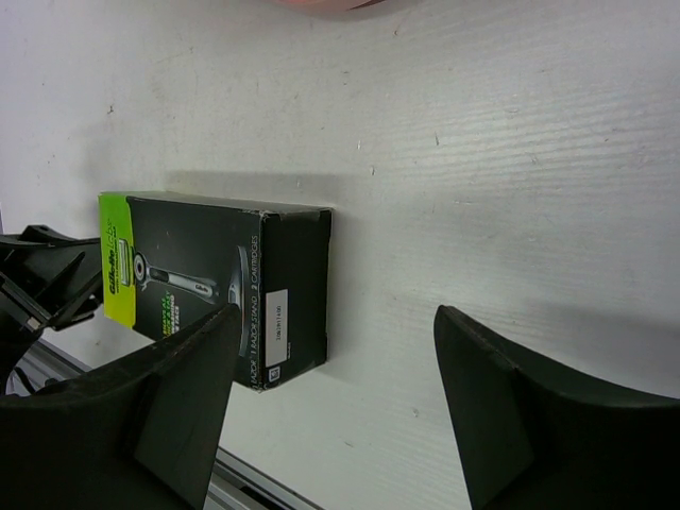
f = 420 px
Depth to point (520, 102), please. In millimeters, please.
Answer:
Somewhere near 174 mm.
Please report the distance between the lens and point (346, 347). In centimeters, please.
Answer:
I'd say 24.7 cm.
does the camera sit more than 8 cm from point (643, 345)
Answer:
Yes
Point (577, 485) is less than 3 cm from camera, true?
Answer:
No
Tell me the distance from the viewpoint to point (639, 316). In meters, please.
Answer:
About 0.157 m from the camera.
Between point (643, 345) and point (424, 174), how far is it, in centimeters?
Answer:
About 11.4 cm.
